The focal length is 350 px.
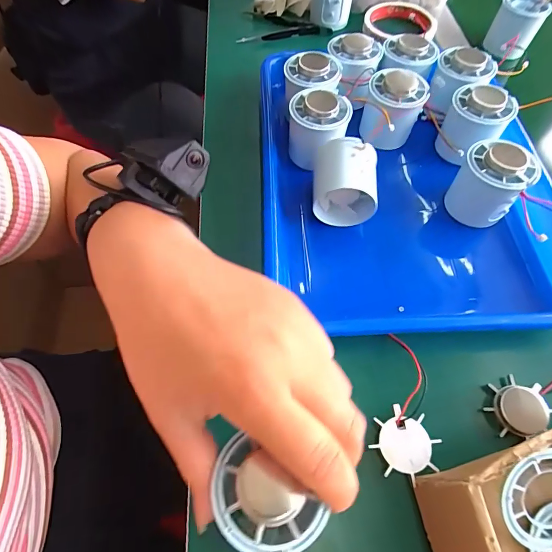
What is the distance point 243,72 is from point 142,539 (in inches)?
22.30

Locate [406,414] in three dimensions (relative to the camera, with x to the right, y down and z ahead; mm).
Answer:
(86, 91, 232)

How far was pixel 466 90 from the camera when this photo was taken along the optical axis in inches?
12.75

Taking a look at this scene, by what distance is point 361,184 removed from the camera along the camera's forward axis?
0.272 meters

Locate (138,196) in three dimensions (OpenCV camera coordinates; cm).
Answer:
(-8.1, -4.7, 21.0)

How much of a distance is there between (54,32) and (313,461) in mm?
790

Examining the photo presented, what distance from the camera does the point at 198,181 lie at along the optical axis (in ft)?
0.706

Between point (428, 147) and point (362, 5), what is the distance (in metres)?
0.250

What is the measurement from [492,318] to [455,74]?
0.789ft

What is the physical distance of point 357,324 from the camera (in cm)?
24.3

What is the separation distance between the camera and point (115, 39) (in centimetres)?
61.2

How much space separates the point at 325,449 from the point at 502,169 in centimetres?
25.6

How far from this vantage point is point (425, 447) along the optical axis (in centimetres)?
22.5

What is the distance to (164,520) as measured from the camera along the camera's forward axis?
1.213ft

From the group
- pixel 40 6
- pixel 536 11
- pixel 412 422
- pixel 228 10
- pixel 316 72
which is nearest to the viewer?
pixel 412 422

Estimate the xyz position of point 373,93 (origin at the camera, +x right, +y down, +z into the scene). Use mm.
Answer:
(89, -168, 324)

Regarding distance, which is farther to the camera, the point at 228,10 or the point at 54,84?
the point at 54,84

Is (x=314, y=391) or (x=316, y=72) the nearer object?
(x=314, y=391)

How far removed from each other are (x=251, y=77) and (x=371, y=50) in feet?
0.645

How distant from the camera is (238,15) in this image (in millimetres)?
470

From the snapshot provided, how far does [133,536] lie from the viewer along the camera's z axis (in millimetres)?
358

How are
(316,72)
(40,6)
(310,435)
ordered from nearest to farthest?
(310,435), (316,72), (40,6)

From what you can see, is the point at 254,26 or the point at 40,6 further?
the point at 40,6
